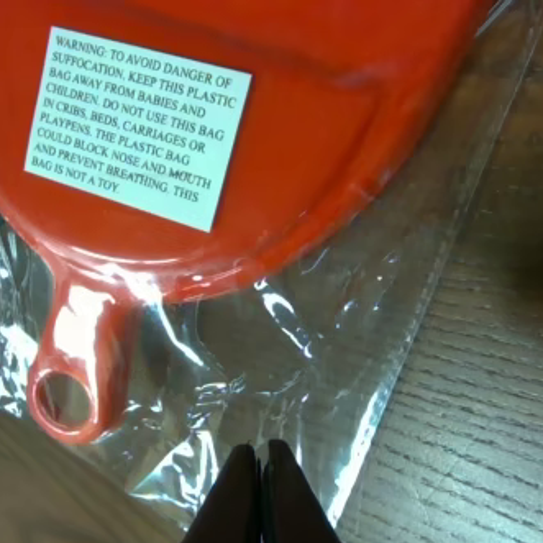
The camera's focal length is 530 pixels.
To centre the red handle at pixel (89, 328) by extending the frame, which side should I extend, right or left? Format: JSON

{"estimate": "left"}

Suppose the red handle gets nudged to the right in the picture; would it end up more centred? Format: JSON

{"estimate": "yes"}

